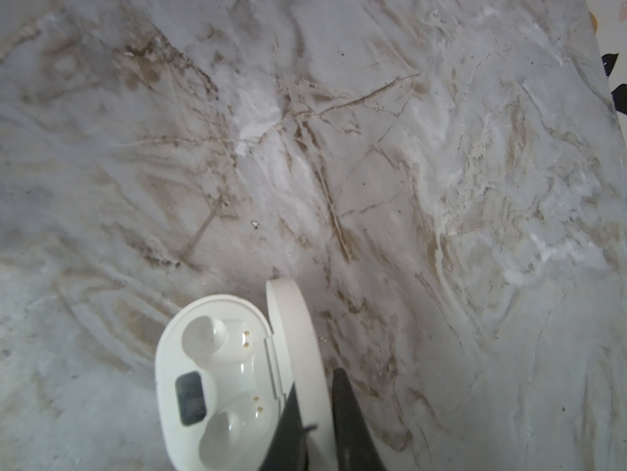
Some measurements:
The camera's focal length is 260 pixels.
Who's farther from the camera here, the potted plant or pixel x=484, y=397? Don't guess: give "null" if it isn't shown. null
Which is closer to where the photo was taken from, pixel x=445, y=119 or the white charging case? Don't guess: give "null" if it isn't shown. The white charging case
